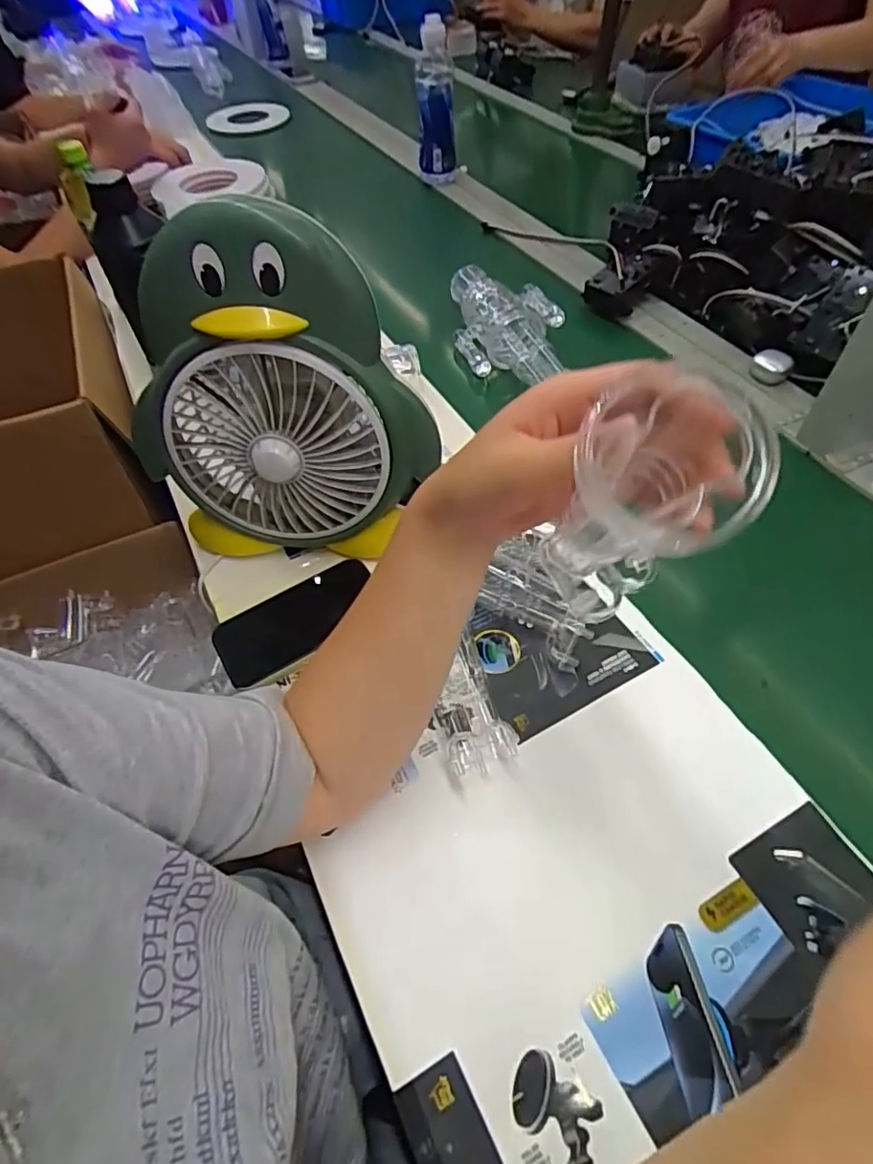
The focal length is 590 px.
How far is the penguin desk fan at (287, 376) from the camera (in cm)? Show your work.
Endpoints: (246, 194), (246, 556)
True size ≈ 30.4 cm
Size in pixels = 556 - 194 = 362 px
Depth = focal length · true size / size in pixels = 590 · 30.4 / 362 = 49.5 cm
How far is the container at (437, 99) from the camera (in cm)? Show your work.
Endpoints: (428, 14), (440, 185)
True size ≈ 31.0 cm
Size in pixels = √((440 - 428)² + (185 - 14)²) = 171 px
Depth = focal length · true size / size in pixels = 590 · 31.0 / 171 = 107.0 cm
